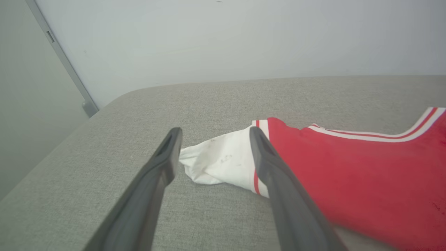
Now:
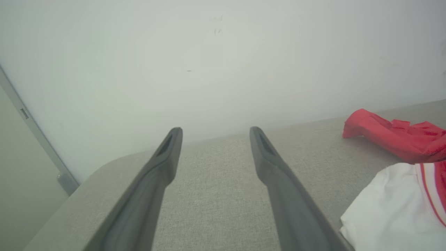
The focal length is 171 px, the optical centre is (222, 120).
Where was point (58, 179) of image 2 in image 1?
[83, 106]
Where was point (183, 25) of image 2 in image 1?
out of view
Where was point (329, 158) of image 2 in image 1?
[365, 105]
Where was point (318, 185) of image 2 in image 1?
[349, 127]
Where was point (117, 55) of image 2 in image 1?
out of view
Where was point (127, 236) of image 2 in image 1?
on the gripper
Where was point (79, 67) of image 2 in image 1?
out of view
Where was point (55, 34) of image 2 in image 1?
out of view
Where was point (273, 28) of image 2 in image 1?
out of view
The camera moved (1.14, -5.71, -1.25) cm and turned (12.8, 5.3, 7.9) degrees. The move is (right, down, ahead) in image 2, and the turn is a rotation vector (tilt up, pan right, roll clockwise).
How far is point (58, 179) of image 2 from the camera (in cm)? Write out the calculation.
Same point in image 1: (83, 106)
Lens distortion: too large to triangulate
Estimated depth ≈ 66.0 cm
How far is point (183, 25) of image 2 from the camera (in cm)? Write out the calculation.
Same point in image 1: out of view, so can't triangulate
Estimated depth ≈ 48.2 cm
